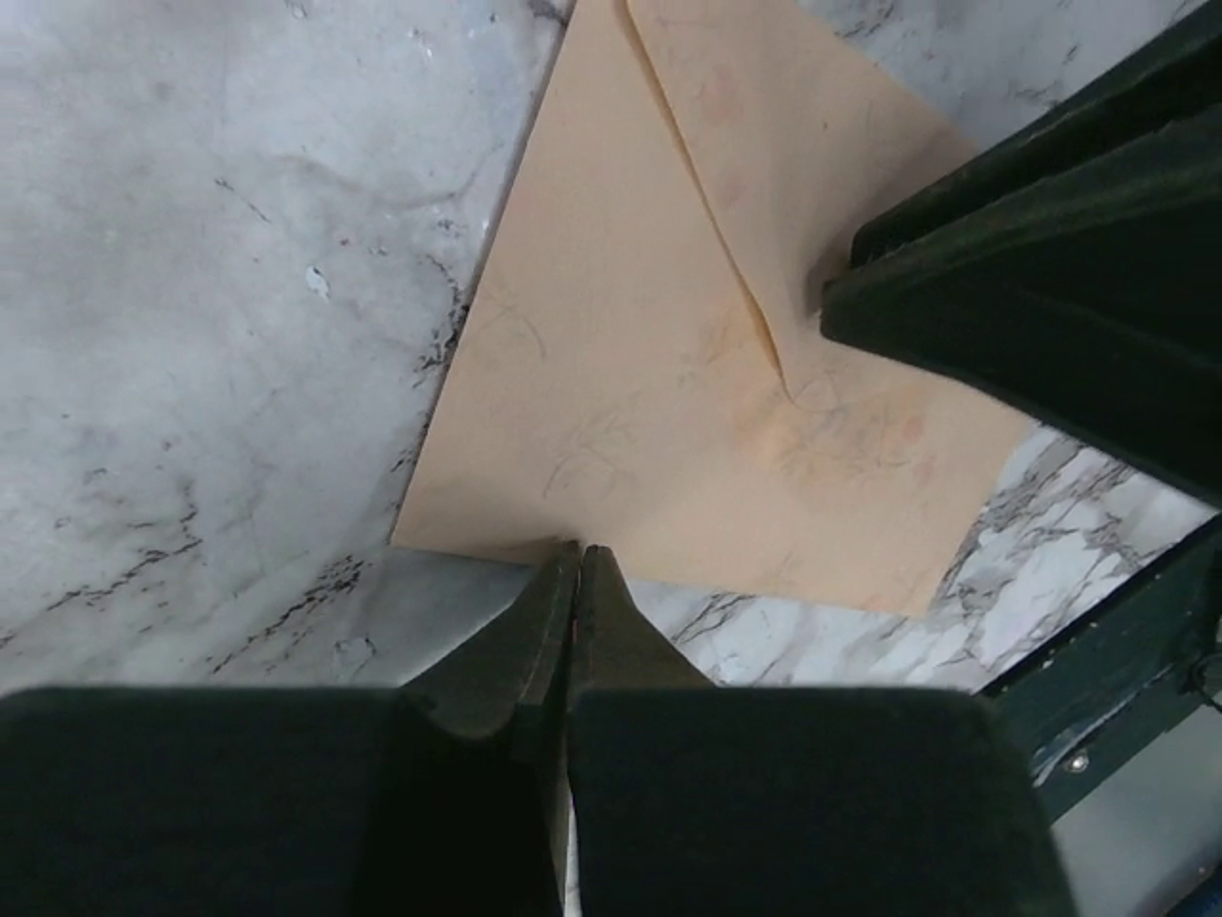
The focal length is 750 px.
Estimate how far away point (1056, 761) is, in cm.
32.1
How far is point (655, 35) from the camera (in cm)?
12.0
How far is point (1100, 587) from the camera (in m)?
0.277
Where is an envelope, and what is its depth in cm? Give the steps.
Pixel: (652, 402)
Edges: (674, 581), (857, 52)
Size in pixels = √((857 - 674)² + (581 - 52)²) = 560 px
True size ≈ 11.3 cm
Distance from the camera = focal length × true size / size in pixels = 750 × 11.3 / 560 = 15.1 cm
